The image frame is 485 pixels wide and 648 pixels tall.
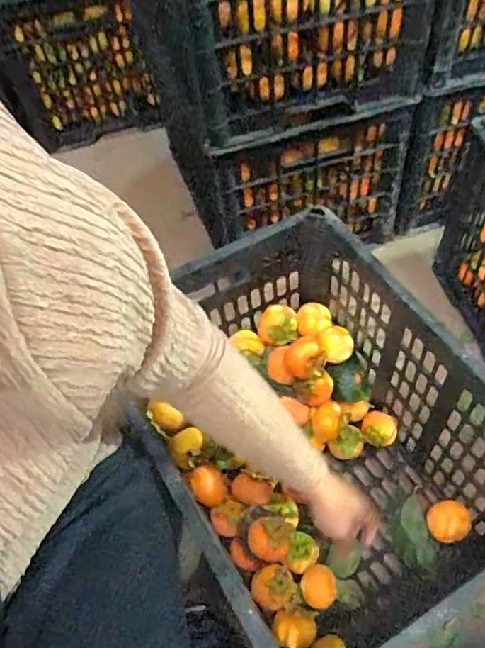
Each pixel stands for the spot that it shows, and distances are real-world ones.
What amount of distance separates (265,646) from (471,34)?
0.875m

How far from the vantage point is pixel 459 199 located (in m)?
1.000

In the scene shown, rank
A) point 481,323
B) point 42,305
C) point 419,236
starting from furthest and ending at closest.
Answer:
1. point 419,236
2. point 481,323
3. point 42,305

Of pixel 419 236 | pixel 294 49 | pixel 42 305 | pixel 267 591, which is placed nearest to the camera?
pixel 42 305

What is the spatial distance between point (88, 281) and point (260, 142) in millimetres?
644

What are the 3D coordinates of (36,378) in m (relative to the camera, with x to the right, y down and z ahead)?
(-0.083, 0.026, 0.219)

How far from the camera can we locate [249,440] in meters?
0.480

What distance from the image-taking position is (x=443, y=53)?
822 mm

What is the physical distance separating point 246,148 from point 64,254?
65.2cm

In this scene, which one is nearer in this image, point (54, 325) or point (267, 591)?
point (54, 325)

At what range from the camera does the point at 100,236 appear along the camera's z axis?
0.842ft

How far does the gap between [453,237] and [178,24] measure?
595 mm

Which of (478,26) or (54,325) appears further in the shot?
(478,26)

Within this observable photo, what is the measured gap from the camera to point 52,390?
0.748 feet

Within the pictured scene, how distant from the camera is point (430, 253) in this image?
1037 mm

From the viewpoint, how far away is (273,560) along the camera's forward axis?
0.602 m

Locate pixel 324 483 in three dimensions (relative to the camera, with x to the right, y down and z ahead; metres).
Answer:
(0.087, 0.170, 0.497)

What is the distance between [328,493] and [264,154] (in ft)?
1.818

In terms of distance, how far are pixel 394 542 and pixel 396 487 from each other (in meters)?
0.081

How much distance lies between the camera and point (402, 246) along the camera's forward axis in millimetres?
1065

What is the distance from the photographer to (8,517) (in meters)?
0.279

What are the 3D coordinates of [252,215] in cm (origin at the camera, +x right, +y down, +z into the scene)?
(2.7, -17.2, 93.9)

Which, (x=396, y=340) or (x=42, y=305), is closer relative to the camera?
(x=42, y=305)
